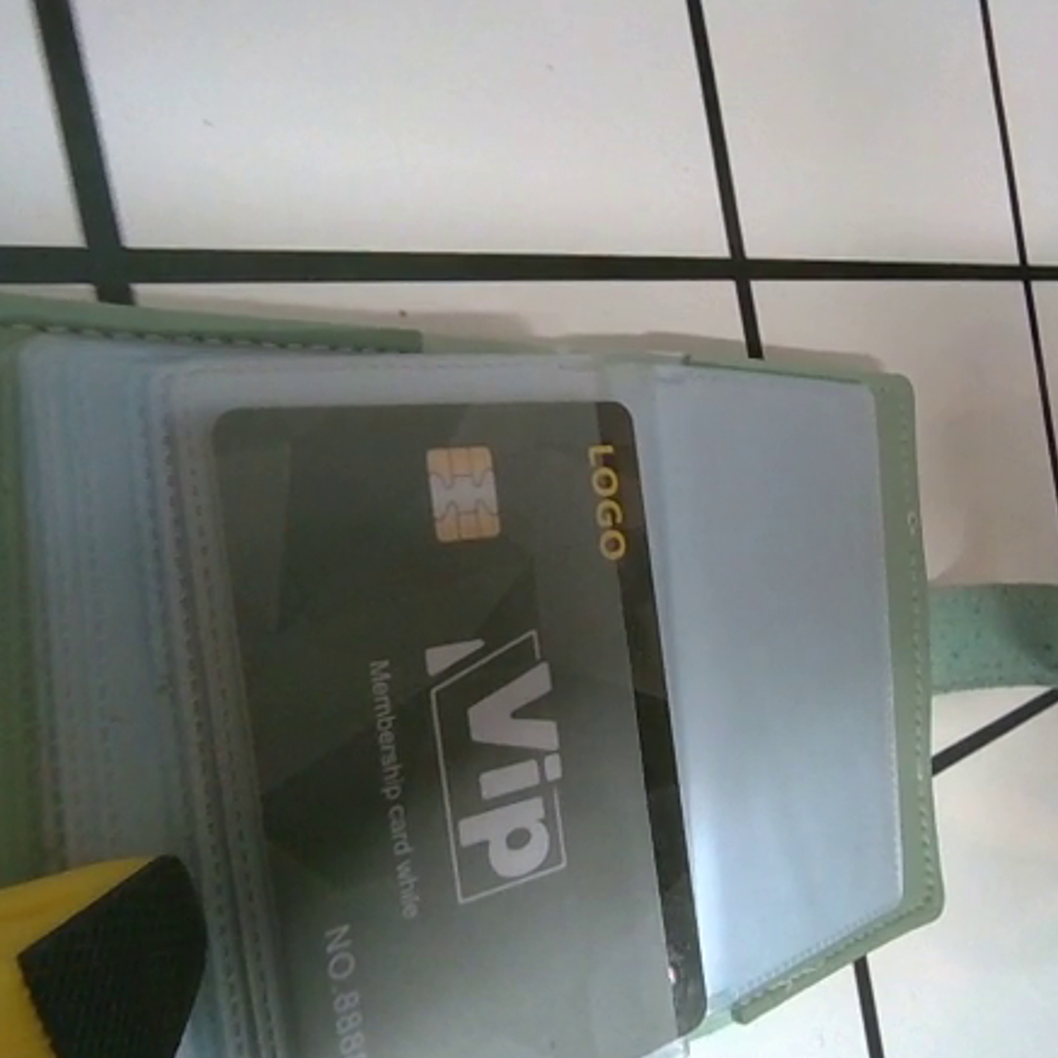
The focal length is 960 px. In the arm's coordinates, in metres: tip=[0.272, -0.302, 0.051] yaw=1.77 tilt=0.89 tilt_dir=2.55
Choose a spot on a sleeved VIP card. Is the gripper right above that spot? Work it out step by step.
Sleeved VIP card: at (461, 722)
Spot straight below the gripper: (497, 860)
Offset right in the picture ≈ -0.007 m
Offset up in the picture ≈ 0.018 m
Picture right, in the arm's axes = (cos(yaw), sin(yaw)) = (cos(1.77), sin(1.77)) = (-0.198, 0.980)
Picture up, in the arm's axes = (-sin(yaw), cos(yaw)) = (-0.980, -0.198)
Move = offset right × picture right + offset up × picture up = -0.007 × (-0.198, 0.980) + 0.018 × (-0.980, -0.198) = (-0.016, -0.010) m
Target = tip + move = (0.272, -0.302) + (-0.016, -0.010) = (0.256, -0.312) m
Length of the move = √((-0.016)² + (-0.010)²) = 0.019 m
Lined up (within 0.02 m)? 0.019 < 0.02, so yes
